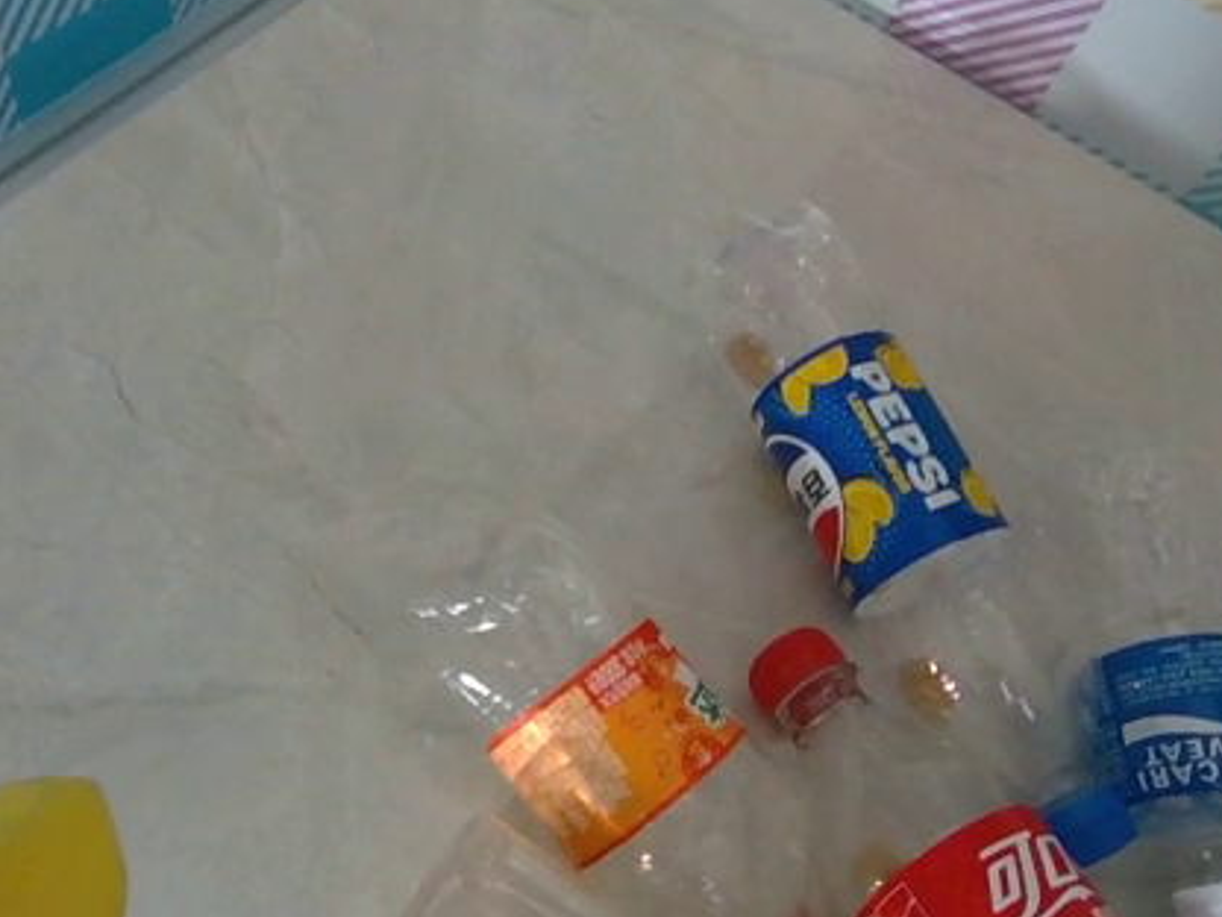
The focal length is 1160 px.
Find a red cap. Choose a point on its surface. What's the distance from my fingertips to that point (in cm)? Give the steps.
Where the fingertips would meet: at (694, 840), depth ≈ 9.3 cm
Red cap: at (803, 651), depth ≈ 34.6 cm
Forward = object depth − fingertip depth = 34.6 − 9.3 = 25.3 cm
Right of the fingertips ≈ 3.5 cm
Down from the fingertips ≈ 3.9 cm
Total distance = √(forward² + right² + down²) = √(25.3² + 3.5² + 3.9²) = 25.8 cm
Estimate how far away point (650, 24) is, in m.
0.532
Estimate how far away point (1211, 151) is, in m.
0.556
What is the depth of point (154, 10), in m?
0.506
